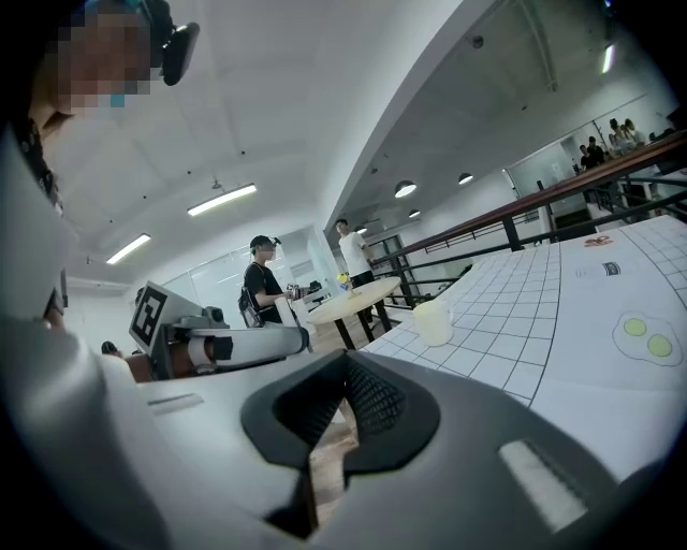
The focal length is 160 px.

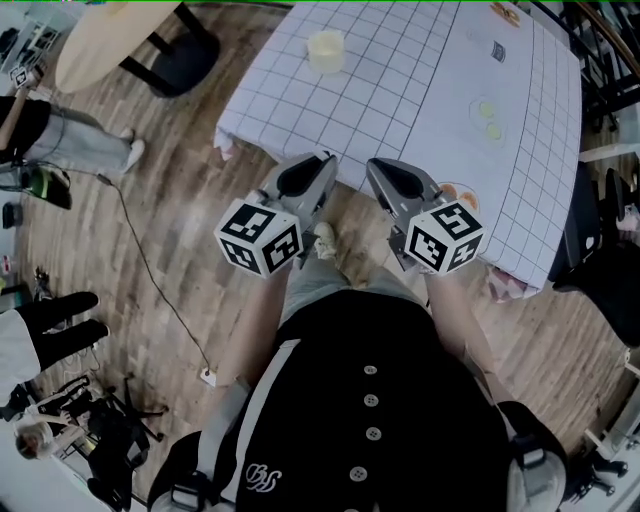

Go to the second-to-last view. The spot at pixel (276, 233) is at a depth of 3.44 m.
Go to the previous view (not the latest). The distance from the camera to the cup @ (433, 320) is 0.33 m.
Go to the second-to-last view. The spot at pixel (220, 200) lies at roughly 2.07 m from the camera.
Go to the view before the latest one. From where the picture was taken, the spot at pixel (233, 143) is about 1.98 m away.
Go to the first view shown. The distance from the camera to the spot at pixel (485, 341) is 0.27 m.
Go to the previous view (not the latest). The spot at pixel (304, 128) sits 2.31 m from the camera.
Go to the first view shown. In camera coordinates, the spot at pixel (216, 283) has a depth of 2.99 m.
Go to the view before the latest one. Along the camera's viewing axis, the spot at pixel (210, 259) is 2.97 m out.
